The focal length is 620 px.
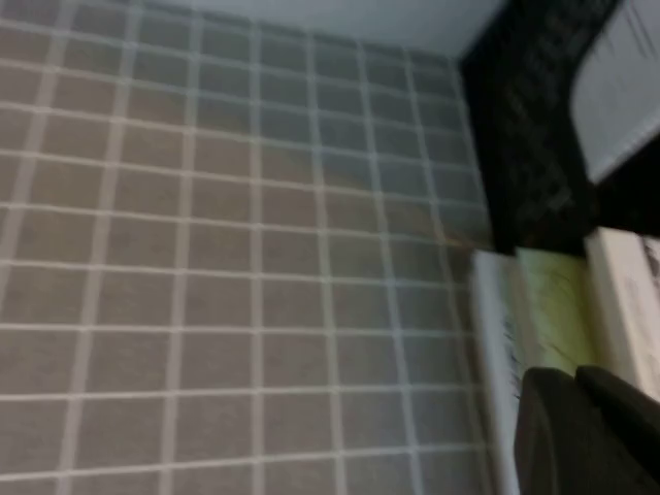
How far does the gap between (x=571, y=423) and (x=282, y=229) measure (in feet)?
1.25

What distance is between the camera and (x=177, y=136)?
47.9cm

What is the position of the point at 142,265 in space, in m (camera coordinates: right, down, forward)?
(-0.120, 0.006, 0.409)

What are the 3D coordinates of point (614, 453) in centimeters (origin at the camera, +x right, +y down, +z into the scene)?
(3.7, 2.5, 8.1)

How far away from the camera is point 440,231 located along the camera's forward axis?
510 millimetres

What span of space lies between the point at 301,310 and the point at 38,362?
16.5cm

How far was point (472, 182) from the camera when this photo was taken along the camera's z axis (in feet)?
1.81

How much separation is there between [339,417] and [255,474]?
64 mm

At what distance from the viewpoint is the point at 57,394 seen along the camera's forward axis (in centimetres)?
34.9

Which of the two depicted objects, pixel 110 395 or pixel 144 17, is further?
pixel 144 17

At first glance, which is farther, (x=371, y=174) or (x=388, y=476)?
(x=371, y=174)

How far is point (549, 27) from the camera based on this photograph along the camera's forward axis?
481 mm

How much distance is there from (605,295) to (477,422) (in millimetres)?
118

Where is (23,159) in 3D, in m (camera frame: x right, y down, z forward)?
(-0.205, -0.066, 0.426)

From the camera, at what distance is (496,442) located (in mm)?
382

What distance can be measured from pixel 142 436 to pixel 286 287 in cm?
13.7

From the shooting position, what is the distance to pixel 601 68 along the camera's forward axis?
0.41 m

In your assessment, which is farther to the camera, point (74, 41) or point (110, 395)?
point (74, 41)

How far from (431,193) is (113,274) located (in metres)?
0.27

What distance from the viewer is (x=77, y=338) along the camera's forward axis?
369mm

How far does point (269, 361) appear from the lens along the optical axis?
15.76 inches
